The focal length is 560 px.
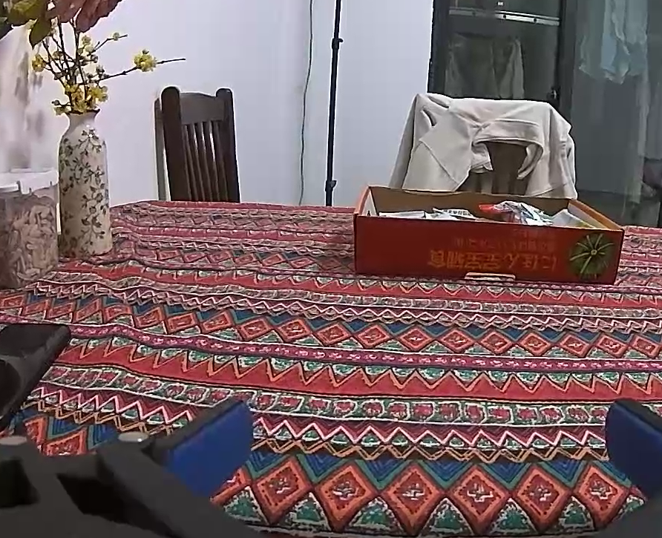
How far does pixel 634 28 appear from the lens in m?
2.299

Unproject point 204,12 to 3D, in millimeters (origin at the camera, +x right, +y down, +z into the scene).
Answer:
(-340, -635, 1272)

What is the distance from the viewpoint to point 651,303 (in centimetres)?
55.2

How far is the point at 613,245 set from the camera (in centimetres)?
60.0

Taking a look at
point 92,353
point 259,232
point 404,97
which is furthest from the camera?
point 404,97

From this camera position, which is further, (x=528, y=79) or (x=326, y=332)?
(x=528, y=79)

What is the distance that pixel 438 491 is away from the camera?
0.923ft

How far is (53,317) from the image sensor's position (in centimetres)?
50.5

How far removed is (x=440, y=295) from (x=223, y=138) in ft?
3.367

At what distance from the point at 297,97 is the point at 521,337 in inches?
69.63

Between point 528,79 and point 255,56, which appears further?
point 528,79

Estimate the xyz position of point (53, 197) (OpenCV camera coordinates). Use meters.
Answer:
(-0.350, -0.087, 0.627)

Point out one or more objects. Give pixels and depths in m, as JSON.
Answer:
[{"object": "black phone", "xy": [1, 373], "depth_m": 0.373}, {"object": "pale jacket", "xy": [479, 139], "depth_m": 1.553}, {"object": "shallow red cardboard box", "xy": [486, 240], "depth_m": 0.616}, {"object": "bench", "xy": [435, 359], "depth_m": 0.439}, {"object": "small flowered vase", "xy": [83, 188], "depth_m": 0.675}]

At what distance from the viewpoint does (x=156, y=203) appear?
1.030 m

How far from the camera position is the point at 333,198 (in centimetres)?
221.4

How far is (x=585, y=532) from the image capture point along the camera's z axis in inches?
9.84

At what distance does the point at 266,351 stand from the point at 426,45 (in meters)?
1.929

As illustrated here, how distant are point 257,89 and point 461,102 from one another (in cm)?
64.3
